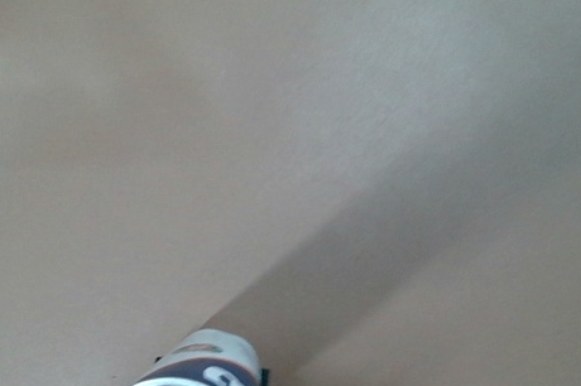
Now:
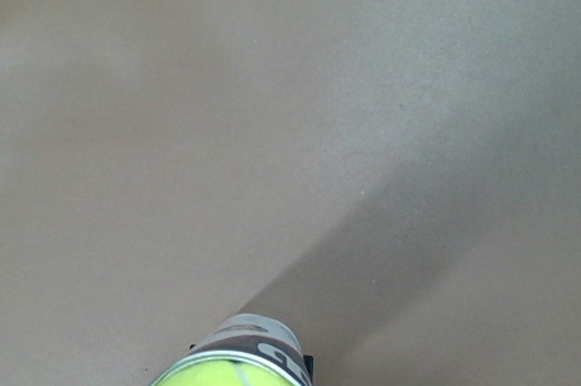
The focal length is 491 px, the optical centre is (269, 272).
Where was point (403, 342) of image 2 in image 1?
[353, 356]
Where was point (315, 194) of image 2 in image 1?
[275, 218]
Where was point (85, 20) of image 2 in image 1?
[61, 46]
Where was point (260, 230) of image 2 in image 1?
[224, 249]
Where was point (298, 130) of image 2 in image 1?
[261, 157]
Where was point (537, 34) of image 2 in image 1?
[482, 77]
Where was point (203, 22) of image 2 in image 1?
[174, 52]
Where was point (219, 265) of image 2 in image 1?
[184, 281]
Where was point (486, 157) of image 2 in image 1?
[433, 188]
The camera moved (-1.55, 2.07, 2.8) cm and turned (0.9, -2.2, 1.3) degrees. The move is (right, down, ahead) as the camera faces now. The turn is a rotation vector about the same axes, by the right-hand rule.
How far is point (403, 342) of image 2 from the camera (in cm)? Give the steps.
Match in image 1: (353, 356)
Lens distortion: small
With the camera's turn undone = (353, 356) rotated by (-0.9, 2.2, -1.3) degrees = (375, 362)
Shift in x = 375 - 403 = -28 px
Pixels from centre = 375 - 269 = 106 px
Depth = (focal length * move right - pixels from centre * move ahead) / shift = (491 * (-1.55) - 106 * 2.8) / (-28) = (-761.05 - 296.8) / (-28) = -1057.85 / (-28) = 37.8 cm
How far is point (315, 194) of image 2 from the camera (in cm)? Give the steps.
Match in image 1: (275, 218)
Lens distortion: small
With the camera's turn undone = (275, 218) rotated by (-0.9, 2.2, -1.3) degrees = (293, 225)
Shift in y = 225 - 194 = 31 px
Pixels from centre = 225 - 272 = -47 px
Depth = (focal length * move down - pixels from centre * move ahead) / shift = (491 * 2.07 - (-47) * 2.8) / 31 = (1016.37 - (-131.6)) / 31 = 1147.97 / 31 = 37.0 cm
